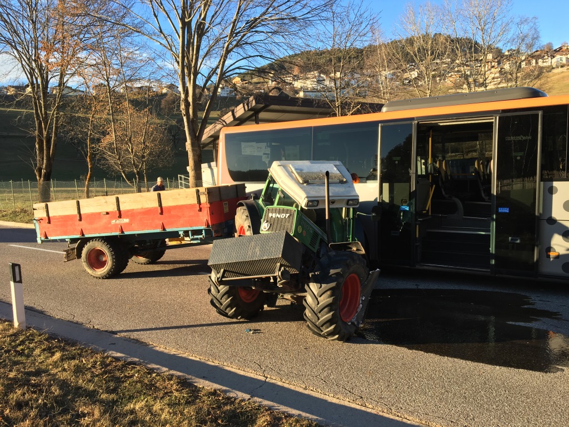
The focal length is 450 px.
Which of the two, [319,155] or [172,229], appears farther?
[319,155]

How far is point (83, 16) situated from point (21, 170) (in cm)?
6055

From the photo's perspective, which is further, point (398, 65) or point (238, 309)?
point (398, 65)

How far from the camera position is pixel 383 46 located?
21375mm

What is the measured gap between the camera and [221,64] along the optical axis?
1686cm

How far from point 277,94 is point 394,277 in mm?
15003

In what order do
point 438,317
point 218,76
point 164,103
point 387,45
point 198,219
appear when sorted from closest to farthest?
point 438,317 → point 198,219 → point 218,76 → point 387,45 → point 164,103

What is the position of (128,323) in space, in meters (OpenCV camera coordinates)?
(-2.24, 1.58, 6.42)

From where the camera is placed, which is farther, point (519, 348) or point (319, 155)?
point (319, 155)

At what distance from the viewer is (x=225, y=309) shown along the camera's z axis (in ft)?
20.0

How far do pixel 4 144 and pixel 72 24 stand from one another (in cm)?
7566

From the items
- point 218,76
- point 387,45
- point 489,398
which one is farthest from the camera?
point 387,45

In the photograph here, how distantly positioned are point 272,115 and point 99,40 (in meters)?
9.45

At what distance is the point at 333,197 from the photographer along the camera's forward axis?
5844 mm

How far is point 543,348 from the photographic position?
17.1ft

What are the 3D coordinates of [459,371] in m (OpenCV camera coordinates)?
(1.82, 1.64, 4.64)

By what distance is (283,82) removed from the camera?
691 inches

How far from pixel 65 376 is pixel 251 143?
25.0ft

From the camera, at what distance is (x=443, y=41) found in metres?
22.5

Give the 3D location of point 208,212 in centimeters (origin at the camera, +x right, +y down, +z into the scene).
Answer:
(-136, -1, 803)

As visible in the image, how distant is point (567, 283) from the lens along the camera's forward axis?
25.0ft

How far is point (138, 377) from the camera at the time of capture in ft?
14.5

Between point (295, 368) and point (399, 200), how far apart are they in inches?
202
